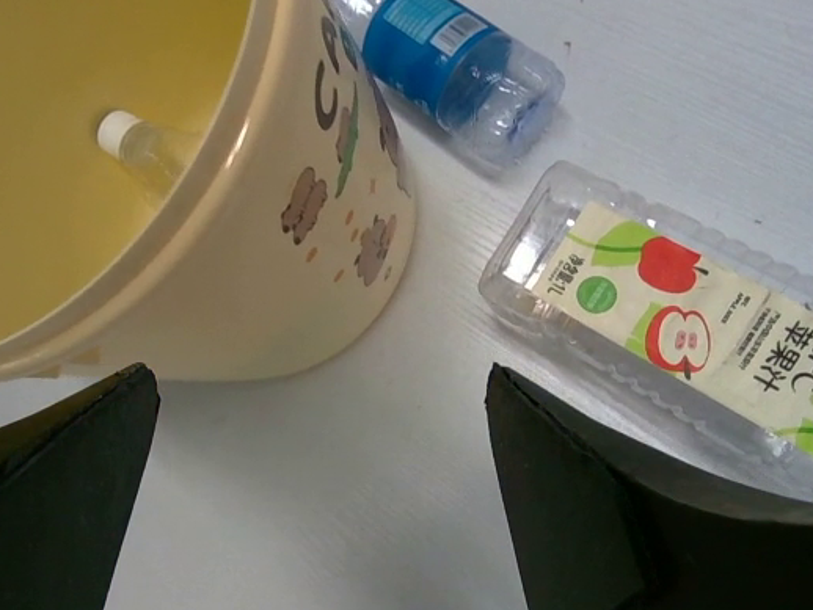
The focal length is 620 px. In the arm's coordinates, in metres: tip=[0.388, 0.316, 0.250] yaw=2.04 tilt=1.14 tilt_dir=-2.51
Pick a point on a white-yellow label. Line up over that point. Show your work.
White-yellow label: pixel (749, 347)
Spot straight below the gripper: (466, 422)
Error right in the image ≈ 0.129 m
Error up in the image ≈ 0.025 m
Image right, in the arm's axes = (cos(yaw), sin(yaw)) = (cos(2.04), sin(2.04)) = (-0.452, 0.892)
Image up, in the arm's axes = (-sin(yaw), cos(yaw)) = (-0.892, -0.452)
Move = error right × image right + error up × image up = 0.129 × (-0.452, 0.892) + 0.025 × (-0.892, -0.452) = (-0.081, 0.104) m
New position = tip + move = (0.388, 0.316) + (-0.081, 0.104) = (0.307, 0.420) m
Length of the move = √((-0.081)² + 0.104²) = 0.132 m
Lined up before the move (within 0.02 m)? 0.132 ≥ 0.02, so no
